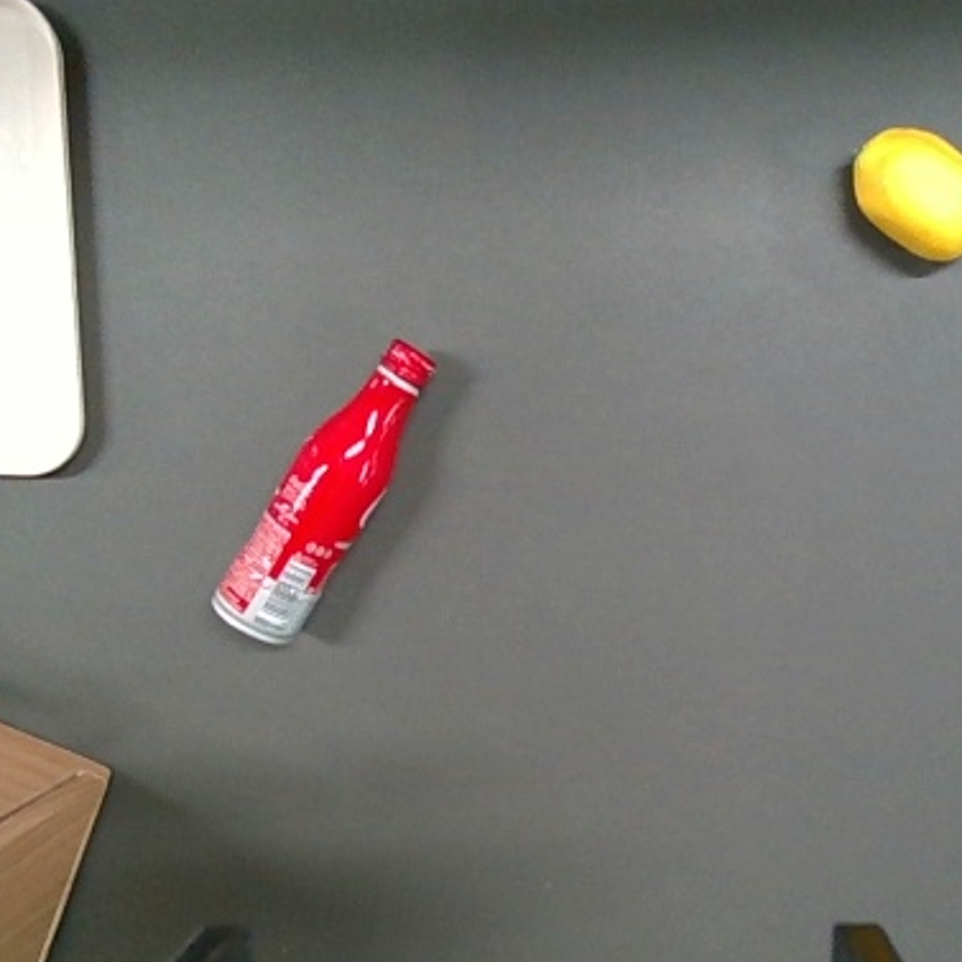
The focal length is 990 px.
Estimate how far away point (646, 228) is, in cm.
56.6
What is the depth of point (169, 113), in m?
0.557
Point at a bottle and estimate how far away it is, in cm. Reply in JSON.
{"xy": [335, 483], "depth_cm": 54.3}
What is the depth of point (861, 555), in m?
0.594
